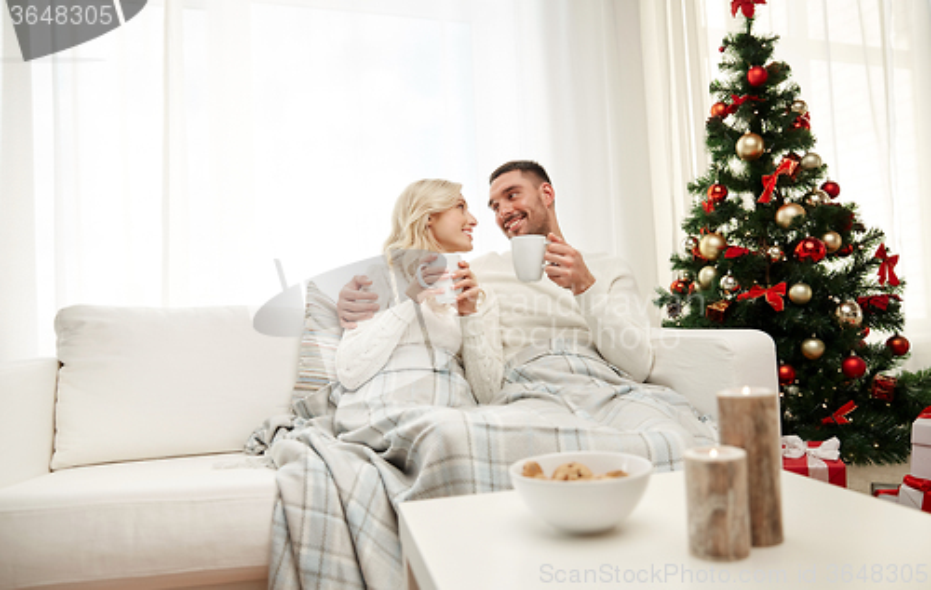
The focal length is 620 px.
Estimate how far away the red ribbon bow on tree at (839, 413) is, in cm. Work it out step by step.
Edges: (823, 424), (854, 402)
Real size ≈ 12.8 cm
Size in pixels = √((854 - 823)² + (424 - 402)²) = 38 px
Distance = focal length · real size / size in pixels = 620 · 12.8 / 38 = 208.8 cm
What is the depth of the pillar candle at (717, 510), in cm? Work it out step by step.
Edges: (715, 446), (720, 561)
Real size ≈ 10.0 cm
Size in pixels = √((720 - 715)² + (561 - 446)²) = 115 px
Distance = focal length · real size / size in pixels = 620 · 10.0 / 115 = 53.9 cm
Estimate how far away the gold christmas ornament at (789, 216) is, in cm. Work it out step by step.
Edges: (776, 223), (800, 205)
Real size ≈ 10.1 cm
Size in pixels = √((800 - 776)² + (223 - 205)²) = 30 px
Distance = focal length · real size / size in pixels = 620 · 10.1 / 30 = 208.7 cm
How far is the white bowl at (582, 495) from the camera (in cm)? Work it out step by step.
Edges: (509, 471), (653, 471)
Real size ≈ 14.2 cm
Size in pixels = 653 - 509 = 144 px
Distance = focal length · real size / size in pixels = 620 · 14.2 / 144 = 61.1 cm
